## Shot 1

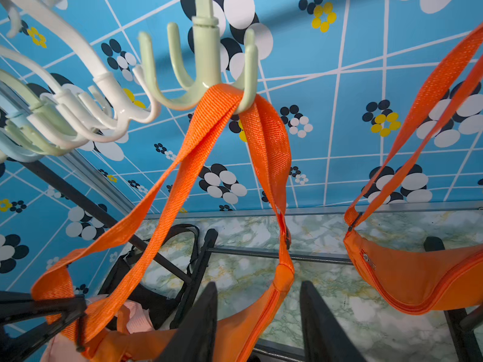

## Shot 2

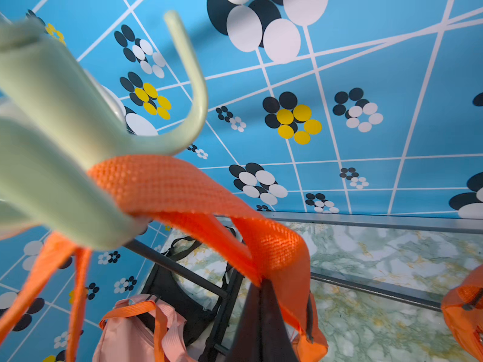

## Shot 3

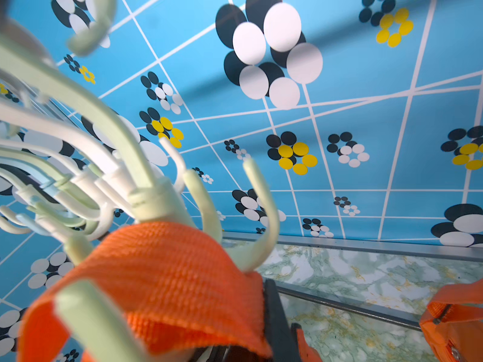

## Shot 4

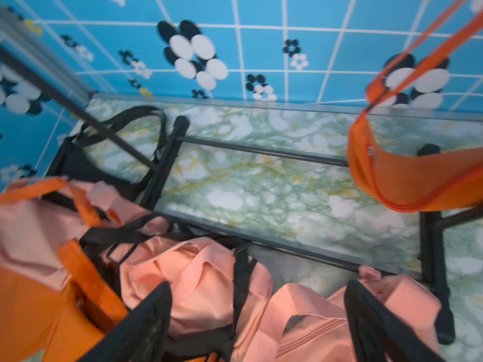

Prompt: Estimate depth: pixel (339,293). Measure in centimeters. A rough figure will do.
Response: 31 cm or so.

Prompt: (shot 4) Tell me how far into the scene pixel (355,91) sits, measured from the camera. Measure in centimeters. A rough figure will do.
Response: Looks like 46 cm.

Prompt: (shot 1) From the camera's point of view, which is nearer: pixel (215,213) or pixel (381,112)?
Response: Pixel (381,112) is in front.

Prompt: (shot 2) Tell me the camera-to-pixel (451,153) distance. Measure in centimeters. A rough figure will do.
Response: Roughly 31 cm.

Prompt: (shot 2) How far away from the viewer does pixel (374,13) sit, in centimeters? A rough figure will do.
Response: Somewhere near 22 cm.

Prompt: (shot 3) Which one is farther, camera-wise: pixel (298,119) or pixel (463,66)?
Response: Looks like pixel (298,119).

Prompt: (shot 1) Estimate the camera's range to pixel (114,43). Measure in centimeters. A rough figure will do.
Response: 44 cm or so.

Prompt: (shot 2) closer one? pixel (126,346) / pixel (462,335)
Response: Closer: pixel (462,335)

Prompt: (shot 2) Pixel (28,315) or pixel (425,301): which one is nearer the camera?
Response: Pixel (425,301).

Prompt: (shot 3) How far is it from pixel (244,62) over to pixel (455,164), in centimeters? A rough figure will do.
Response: Best guess: 39 cm.

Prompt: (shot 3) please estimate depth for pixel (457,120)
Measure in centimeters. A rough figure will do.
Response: Estimated at 28 cm.

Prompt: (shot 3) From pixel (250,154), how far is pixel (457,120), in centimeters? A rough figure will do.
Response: Estimated: 35 cm.

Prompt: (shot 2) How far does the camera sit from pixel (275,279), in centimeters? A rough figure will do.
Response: Roughly 9 cm from the viewpoint.

